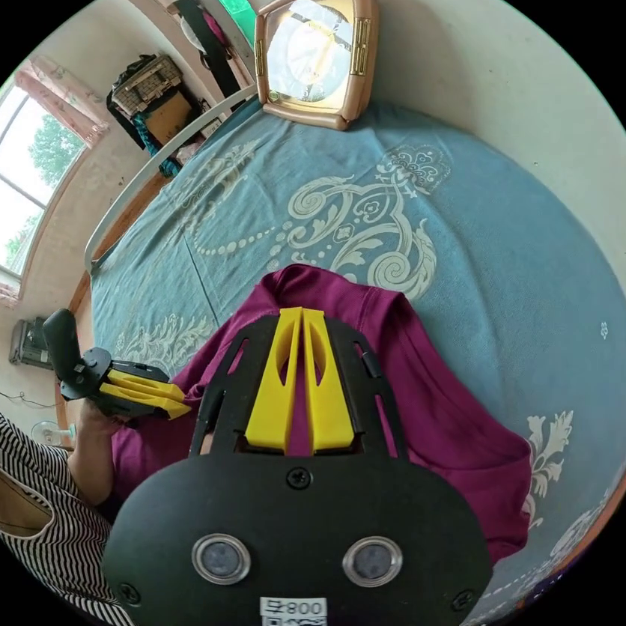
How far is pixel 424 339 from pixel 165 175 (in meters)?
2.916

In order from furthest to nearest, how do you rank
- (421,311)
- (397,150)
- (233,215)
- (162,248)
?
(162,248) > (233,215) > (397,150) > (421,311)

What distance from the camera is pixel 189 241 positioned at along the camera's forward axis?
39.8 centimetres

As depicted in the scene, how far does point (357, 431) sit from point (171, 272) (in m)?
0.479

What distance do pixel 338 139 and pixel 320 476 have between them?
20.42 inches

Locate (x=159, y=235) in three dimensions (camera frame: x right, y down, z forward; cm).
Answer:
(-41.3, -21.4, 45.3)

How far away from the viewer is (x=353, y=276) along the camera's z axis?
270 mm

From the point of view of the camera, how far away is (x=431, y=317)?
0.744 ft

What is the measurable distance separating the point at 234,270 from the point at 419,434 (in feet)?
1.163

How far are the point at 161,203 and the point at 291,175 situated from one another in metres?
0.478

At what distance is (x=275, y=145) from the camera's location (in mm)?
411

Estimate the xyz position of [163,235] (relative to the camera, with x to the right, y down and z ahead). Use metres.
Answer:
(-0.393, -0.209, 0.447)

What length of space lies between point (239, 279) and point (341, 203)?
20.4cm

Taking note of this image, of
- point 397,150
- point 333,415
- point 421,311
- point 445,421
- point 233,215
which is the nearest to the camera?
point 333,415

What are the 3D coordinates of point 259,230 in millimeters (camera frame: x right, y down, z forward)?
(-93, -146, 344)

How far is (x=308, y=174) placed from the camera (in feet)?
1.148

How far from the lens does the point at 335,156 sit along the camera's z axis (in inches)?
13.57

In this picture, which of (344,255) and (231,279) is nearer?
(344,255)

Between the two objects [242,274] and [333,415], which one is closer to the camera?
[333,415]

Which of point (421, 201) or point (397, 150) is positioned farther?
point (397, 150)

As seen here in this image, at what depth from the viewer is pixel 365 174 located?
311 millimetres

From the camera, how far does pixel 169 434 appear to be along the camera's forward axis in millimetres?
277

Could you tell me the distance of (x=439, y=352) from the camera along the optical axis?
214 millimetres
